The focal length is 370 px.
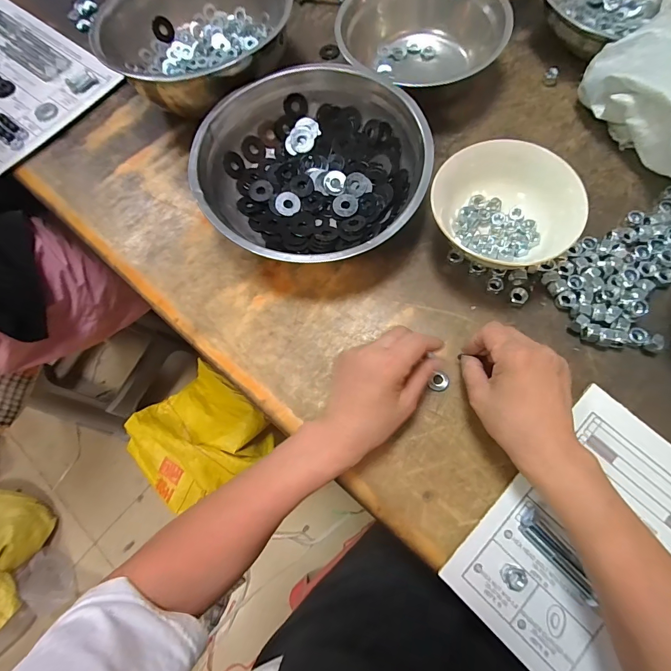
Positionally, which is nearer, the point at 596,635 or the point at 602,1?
the point at 596,635

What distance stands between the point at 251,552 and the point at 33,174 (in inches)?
23.01

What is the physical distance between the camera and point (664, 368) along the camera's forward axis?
347mm

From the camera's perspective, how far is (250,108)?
46.4cm

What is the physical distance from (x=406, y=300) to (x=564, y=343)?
170mm

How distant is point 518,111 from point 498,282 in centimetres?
26.0

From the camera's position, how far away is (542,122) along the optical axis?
46.8 cm

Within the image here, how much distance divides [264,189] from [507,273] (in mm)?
304

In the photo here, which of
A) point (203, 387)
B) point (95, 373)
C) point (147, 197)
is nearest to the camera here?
point (147, 197)

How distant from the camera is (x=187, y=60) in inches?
23.37

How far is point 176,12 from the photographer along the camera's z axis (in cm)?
57.9

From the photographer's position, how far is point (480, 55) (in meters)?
0.483

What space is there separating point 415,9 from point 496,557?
2.107 feet

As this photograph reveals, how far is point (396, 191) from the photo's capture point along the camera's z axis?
1.413ft

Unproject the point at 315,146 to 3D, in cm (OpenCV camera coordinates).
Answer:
(-2.3, -24.1, 48.5)

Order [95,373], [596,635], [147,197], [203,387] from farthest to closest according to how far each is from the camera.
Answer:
1. [95,373]
2. [203,387]
3. [147,197]
4. [596,635]

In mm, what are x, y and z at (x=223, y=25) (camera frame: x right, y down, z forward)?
(-165, -465, 585)

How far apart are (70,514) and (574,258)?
145.3 centimetres

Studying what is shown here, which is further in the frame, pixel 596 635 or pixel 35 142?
pixel 35 142

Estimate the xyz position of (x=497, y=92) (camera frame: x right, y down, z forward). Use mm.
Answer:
(221, -324, 494)

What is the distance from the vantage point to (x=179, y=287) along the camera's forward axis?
0.447 m

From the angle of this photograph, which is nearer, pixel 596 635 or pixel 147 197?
pixel 596 635

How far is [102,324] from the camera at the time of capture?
2.536ft
